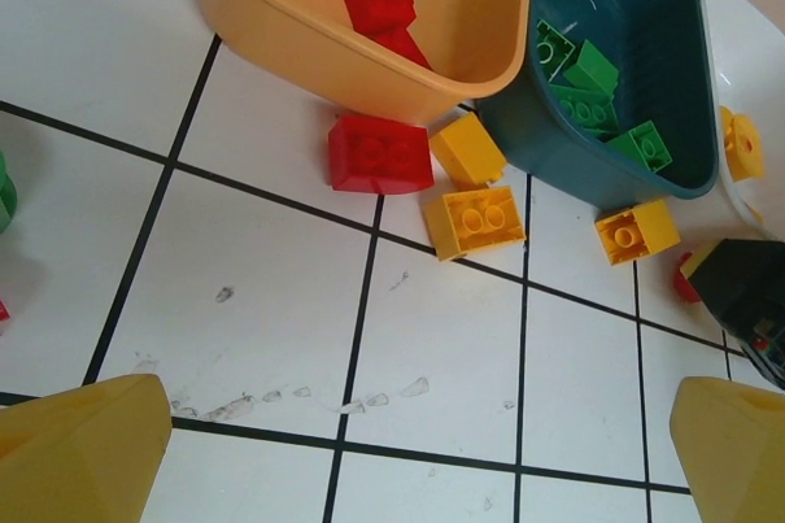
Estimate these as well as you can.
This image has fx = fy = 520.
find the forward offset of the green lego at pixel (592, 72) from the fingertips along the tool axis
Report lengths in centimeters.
31.4
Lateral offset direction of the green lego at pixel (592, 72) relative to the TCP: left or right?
right
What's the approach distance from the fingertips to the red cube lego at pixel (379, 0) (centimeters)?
23.7
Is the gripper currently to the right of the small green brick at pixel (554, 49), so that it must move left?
No.
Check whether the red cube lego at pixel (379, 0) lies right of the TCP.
No.
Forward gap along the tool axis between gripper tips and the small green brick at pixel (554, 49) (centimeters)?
30.4
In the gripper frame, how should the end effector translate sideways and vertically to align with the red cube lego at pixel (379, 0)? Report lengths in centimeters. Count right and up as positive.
[-2.1, 5.2]
